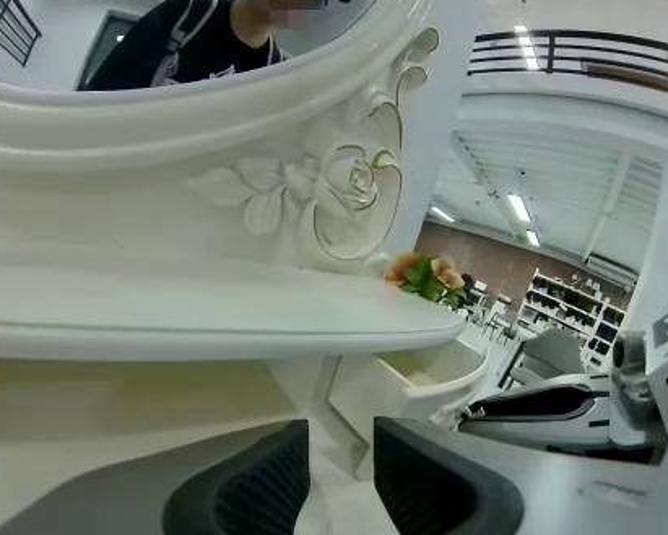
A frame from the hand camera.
Subtracting the depth of point <220, 290> from that of point <480, 259> gives 427.6 cm.
Measured from the camera, point <218, 326> is 9.2 cm away.
Between point <151, 371> and point <390, 109>, the object deeper in the scene is point <390, 109>.
The distance between the lens and point <478, 168> is 332.1 cm.
Measured from the camera, point <368, 90> is 21.3 cm away.
